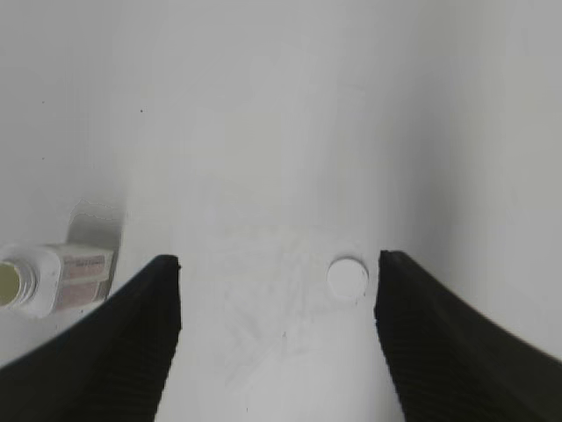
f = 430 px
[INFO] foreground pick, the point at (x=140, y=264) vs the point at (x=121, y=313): The point at (x=121, y=313)
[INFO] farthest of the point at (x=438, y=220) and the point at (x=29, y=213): The point at (x=29, y=213)
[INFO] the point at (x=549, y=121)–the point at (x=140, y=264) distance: 420 millimetres
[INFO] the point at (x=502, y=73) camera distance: 410 millimetres
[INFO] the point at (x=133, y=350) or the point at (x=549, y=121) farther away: The point at (x=549, y=121)
